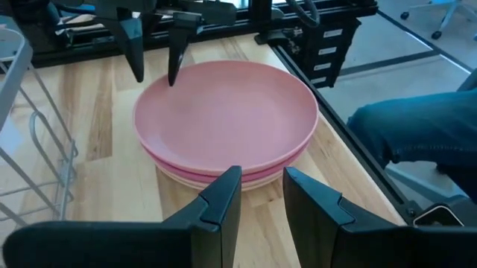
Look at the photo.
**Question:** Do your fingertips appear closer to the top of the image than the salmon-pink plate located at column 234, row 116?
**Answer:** No

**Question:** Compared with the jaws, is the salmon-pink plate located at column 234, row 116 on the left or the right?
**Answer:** Left

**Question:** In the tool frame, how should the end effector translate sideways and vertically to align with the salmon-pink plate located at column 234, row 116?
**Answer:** 1.9 cm left; 2.4 cm down

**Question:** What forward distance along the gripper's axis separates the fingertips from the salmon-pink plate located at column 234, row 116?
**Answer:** ~19.2 cm

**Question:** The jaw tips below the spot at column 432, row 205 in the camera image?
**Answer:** No

